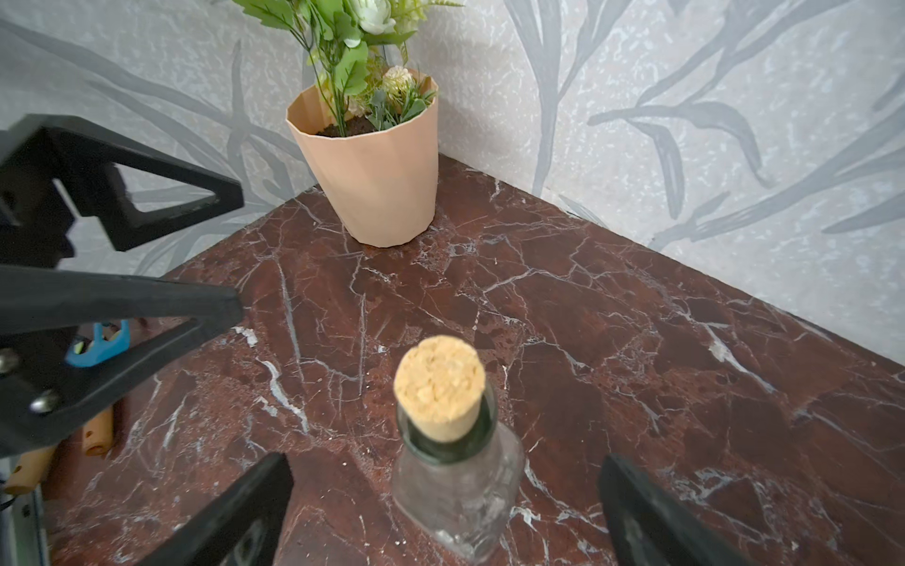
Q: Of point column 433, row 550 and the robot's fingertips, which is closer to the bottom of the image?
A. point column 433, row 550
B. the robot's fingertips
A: A.
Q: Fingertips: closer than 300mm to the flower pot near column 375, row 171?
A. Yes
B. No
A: B.
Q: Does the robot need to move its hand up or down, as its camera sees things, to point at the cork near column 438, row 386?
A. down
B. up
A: B.
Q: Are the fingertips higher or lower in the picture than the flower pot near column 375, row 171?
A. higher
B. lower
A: B.
